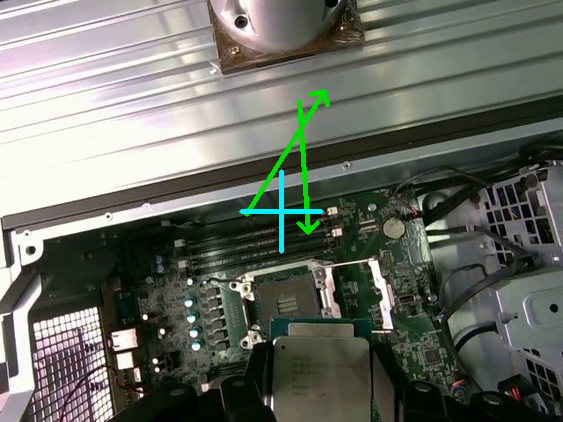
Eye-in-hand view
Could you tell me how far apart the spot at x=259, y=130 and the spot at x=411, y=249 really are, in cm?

Looks like 19.8 centimetres.

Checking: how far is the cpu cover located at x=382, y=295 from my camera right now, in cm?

Maybe 28.8 centimetres.

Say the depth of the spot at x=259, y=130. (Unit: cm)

Approximately 37.8 centimetres.

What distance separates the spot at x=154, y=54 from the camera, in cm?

Maybe 39.5 centimetres.

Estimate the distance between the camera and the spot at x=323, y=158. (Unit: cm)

I'd say 19.2 centimetres.

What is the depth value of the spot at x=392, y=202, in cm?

About 33.6 centimetres.

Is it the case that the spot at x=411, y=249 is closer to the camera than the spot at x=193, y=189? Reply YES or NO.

NO

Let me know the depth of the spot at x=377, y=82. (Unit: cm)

The depth is 37.4 centimetres.

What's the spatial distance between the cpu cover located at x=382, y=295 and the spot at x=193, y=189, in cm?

My estimate is 18.1 centimetres.

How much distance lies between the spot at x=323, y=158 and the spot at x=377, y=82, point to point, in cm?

~22.9 centimetres

